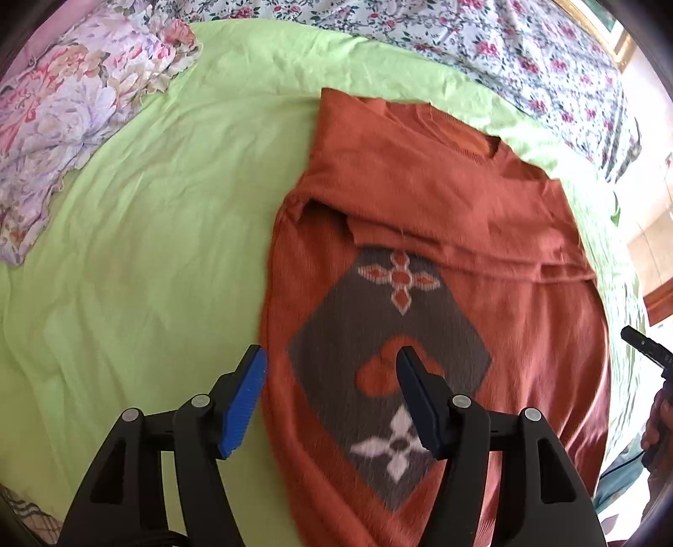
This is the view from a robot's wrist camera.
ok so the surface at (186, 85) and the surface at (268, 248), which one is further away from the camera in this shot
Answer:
The surface at (186, 85)
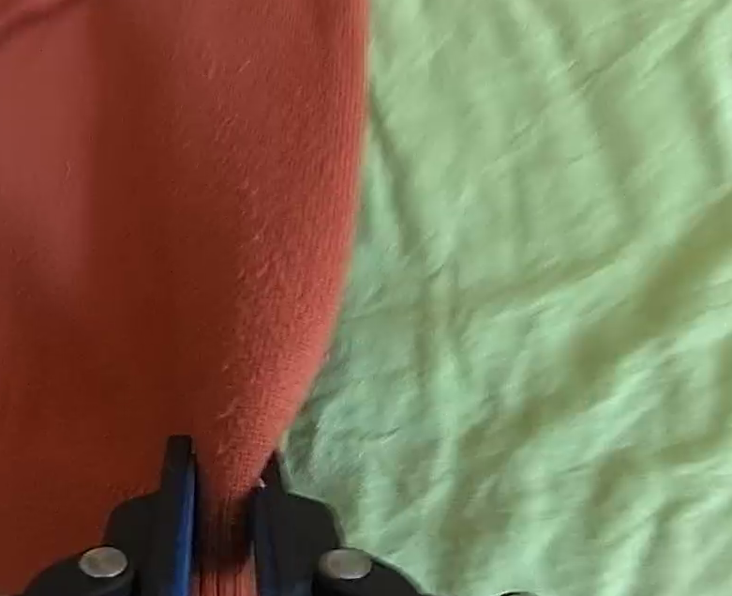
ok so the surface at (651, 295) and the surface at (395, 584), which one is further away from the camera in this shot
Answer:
The surface at (651, 295)
